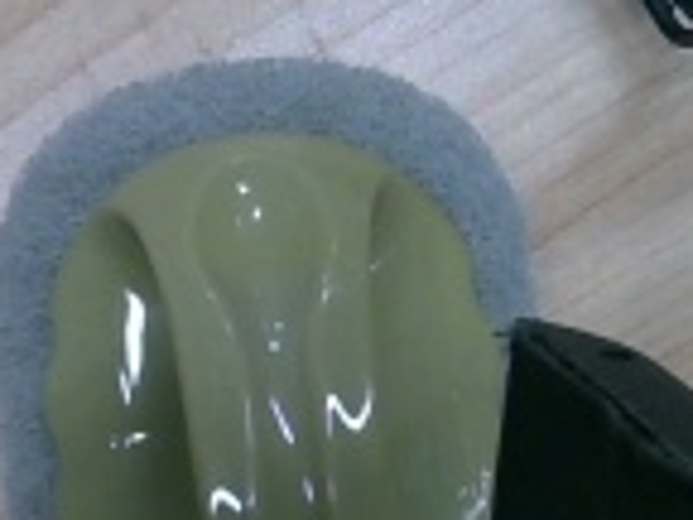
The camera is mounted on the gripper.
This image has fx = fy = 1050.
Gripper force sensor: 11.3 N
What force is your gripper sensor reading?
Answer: 11.3 N
Between the spot at [488, 291] and the spot at [233, 276], which is further from where the shot was taken?
Answer: the spot at [488, 291]
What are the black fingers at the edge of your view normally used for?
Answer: Gripping and holding objects
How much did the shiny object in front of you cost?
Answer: I can't tell its price from a photo.
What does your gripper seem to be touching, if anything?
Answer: A black finger seems to be against the right side of a shiny yellow-green object with a fuzzy grey-blue border.
